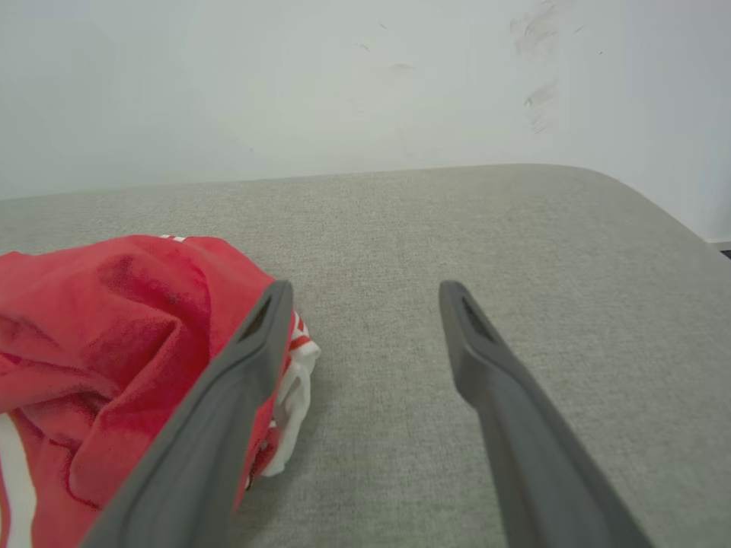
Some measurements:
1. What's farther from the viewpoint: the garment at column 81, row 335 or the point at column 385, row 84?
the point at column 385, row 84
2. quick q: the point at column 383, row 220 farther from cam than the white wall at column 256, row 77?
no
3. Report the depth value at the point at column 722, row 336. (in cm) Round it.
20 cm
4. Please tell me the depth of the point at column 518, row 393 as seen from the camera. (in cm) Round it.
7 cm
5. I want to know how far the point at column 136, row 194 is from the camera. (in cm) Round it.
36 cm
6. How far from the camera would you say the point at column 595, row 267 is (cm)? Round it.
25 cm
